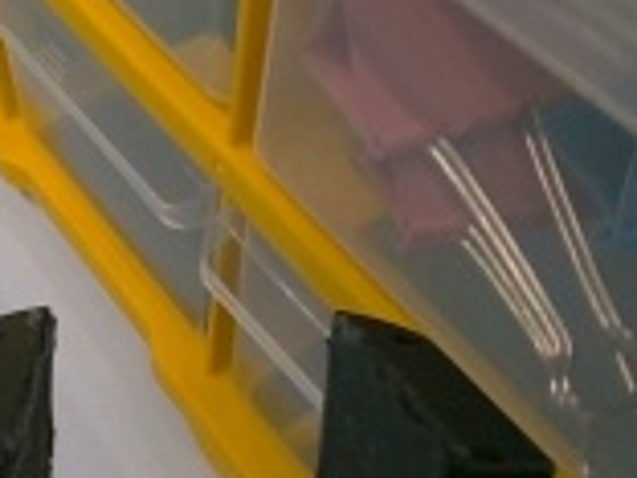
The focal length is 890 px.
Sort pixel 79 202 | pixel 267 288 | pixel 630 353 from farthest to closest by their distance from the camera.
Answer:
pixel 79 202, pixel 267 288, pixel 630 353

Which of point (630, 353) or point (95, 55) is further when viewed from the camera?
point (95, 55)

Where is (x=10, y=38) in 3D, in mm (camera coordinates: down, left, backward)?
(-53, 80, -225)

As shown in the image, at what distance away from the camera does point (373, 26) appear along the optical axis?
14.0 centimetres

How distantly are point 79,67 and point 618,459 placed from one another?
144 mm

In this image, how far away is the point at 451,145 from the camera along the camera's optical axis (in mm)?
140

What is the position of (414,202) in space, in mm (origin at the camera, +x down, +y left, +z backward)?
(-6, -14, -150)

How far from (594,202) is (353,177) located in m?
0.044

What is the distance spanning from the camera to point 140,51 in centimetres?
19.2

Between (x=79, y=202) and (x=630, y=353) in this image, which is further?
(x=79, y=202)

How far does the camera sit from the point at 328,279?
0.169m

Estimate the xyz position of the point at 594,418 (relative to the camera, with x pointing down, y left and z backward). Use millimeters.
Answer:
(24, -36, -129)

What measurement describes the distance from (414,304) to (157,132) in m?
0.074

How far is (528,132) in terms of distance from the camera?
12.9cm

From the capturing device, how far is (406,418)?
83mm

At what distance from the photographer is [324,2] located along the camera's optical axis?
145 millimetres

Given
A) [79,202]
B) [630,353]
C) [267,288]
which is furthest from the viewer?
[79,202]

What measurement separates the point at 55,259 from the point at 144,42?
0.128 metres

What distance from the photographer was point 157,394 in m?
0.274

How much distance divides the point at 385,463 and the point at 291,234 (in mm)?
89

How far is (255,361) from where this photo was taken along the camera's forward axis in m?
0.237

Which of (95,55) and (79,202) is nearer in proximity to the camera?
(95,55)

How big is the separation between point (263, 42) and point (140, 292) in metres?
0.128
